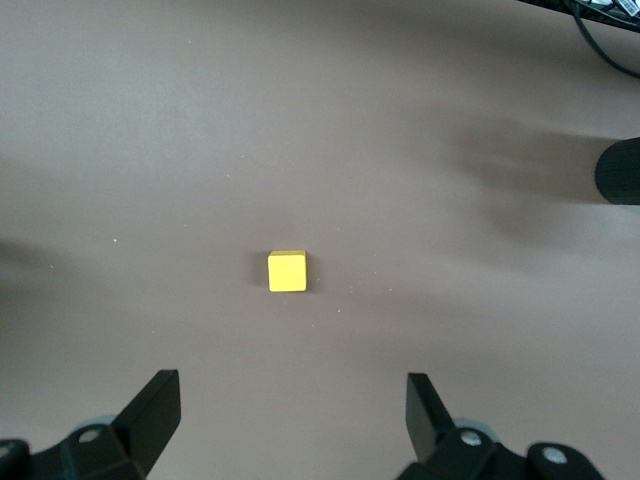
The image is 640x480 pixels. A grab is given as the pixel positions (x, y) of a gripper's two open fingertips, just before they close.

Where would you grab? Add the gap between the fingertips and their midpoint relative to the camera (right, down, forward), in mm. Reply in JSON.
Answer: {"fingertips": [[264, 269], [312, 268]], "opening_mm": 68, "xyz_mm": [-48, 39, 554]}

